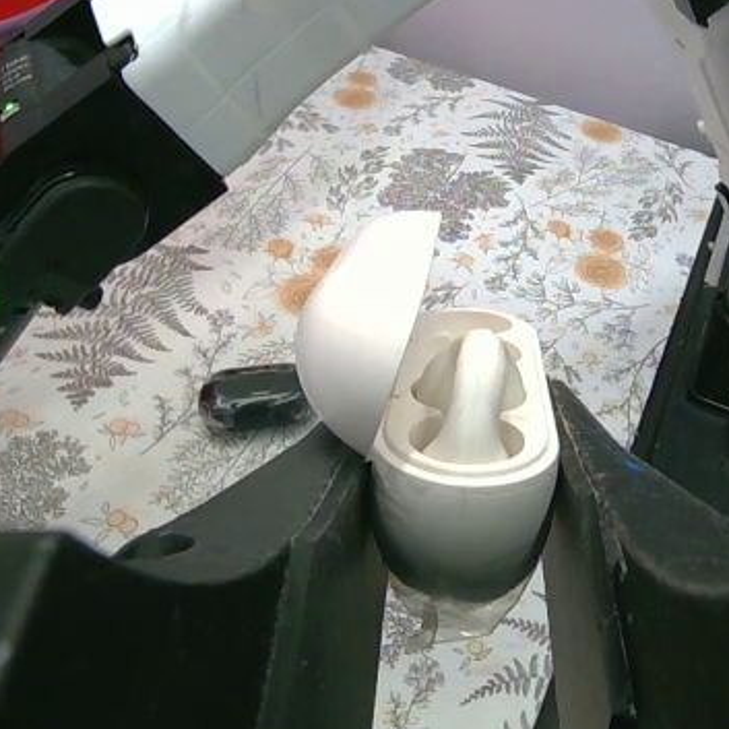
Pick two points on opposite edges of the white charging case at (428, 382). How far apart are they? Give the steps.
Physical size ≈ 4.9 cm
Edges: (357, 235), (523, 576)
Size in the image = √((523 - 357)² + (576 - 235)²) = 379 px
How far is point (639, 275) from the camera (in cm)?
62.7
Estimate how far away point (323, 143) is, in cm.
70.1
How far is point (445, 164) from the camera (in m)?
0.71
